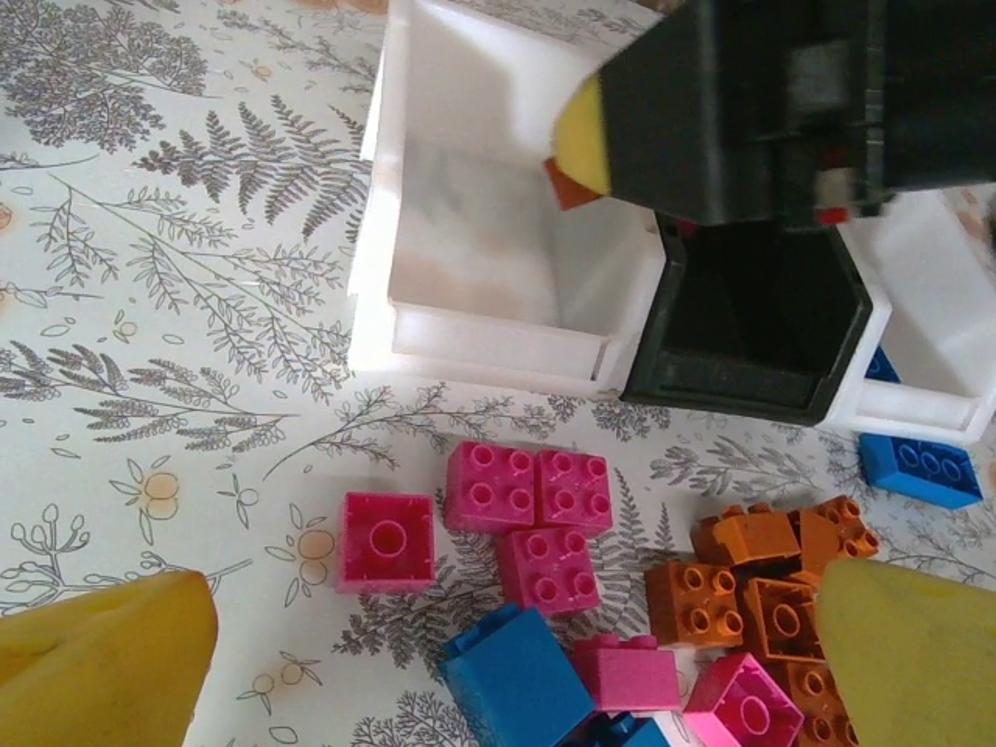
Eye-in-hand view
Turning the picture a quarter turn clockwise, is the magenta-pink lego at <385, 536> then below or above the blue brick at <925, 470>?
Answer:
Above.
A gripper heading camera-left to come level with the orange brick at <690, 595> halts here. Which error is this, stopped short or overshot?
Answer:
Overshot.
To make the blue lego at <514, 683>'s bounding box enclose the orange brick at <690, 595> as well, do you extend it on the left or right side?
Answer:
Right.
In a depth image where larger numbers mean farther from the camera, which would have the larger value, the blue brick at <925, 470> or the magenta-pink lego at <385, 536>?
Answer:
The blue brick.
